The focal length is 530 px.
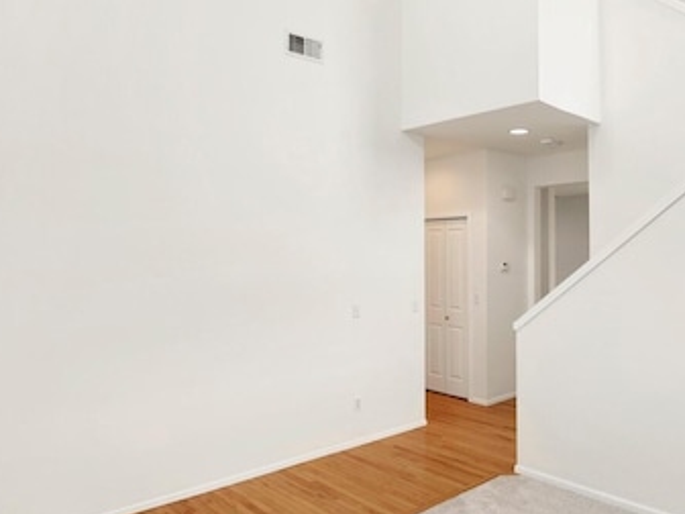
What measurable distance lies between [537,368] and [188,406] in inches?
92.5

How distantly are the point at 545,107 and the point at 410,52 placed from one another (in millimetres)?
1409

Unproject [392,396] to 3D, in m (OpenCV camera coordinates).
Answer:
(0.48, 1.26, 4.73)

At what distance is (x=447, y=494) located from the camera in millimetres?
3385

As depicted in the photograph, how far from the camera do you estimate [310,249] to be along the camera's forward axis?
4.26m

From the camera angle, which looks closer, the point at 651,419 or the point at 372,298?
the point at 651,419

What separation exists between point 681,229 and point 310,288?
2640 mm

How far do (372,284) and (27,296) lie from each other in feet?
7.87

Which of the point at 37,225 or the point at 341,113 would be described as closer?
the point at 37,225

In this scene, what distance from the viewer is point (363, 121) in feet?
14.9

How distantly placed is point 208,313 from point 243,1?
2199mm

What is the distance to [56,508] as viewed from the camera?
3280 mm

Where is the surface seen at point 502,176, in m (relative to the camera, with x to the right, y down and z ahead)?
(1.78, -0.88, 5.65)

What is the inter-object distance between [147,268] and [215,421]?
3.72 ft

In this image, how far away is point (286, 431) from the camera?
4124mm

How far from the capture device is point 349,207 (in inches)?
176

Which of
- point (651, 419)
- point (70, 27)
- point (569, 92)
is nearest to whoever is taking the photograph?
point (651, 419)

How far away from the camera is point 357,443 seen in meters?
4.48

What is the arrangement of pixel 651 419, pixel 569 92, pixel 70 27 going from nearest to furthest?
pixel 651 419 → pixel 70 27 → pixel 569 92

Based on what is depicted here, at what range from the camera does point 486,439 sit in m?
4.43

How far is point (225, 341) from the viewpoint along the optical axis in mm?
3867

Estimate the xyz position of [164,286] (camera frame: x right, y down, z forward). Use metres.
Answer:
(-1.10, 0.20, 3.63)

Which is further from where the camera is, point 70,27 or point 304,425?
point 304,425
